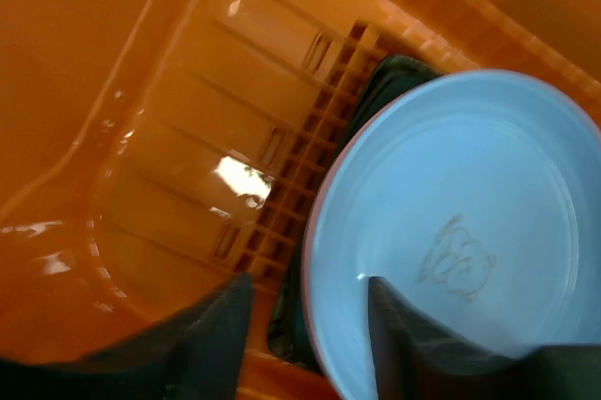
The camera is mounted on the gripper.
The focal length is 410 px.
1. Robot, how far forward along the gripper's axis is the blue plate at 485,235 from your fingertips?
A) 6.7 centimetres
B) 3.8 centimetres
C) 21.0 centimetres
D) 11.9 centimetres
A
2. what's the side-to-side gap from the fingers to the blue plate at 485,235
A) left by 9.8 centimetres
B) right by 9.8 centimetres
B
